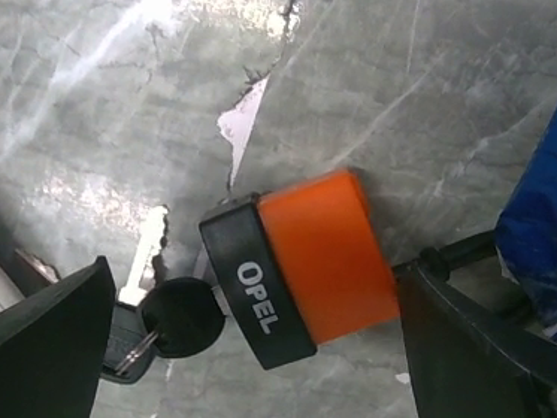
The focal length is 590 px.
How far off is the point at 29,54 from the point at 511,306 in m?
0.16

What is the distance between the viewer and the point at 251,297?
151mm

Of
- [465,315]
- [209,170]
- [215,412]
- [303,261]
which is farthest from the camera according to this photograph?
[215,412]

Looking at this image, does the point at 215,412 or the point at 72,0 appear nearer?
the point at 72,0

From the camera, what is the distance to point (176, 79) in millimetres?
163

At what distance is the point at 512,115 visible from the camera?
15.5 centimetres

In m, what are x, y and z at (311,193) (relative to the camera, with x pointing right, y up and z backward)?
(0.008, 0.004, -0.149)

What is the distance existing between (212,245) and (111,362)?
5.2 centimetres

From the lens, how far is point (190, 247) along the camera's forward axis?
176 millimetres

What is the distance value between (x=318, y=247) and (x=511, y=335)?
60 mm

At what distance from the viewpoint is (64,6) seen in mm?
162

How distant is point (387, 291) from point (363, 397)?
47 millimetres

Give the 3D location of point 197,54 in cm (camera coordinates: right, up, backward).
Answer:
(-2.2, 4.2, -16.1)

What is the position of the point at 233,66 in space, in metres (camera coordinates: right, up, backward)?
(-0.012, 0.039, -0.161)

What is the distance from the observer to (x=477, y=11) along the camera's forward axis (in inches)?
5.89

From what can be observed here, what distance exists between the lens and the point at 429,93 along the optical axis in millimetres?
156

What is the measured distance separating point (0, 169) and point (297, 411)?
11.8 centimetres

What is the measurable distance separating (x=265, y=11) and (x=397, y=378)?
114 mm

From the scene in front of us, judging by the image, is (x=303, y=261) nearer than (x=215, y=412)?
Yes

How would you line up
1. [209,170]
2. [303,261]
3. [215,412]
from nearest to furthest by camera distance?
[303,261] < [209,170] < [215,412]

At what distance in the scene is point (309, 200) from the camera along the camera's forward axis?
14.8cm

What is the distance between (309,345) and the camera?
0.16 meters

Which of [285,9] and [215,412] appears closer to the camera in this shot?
[285,9]
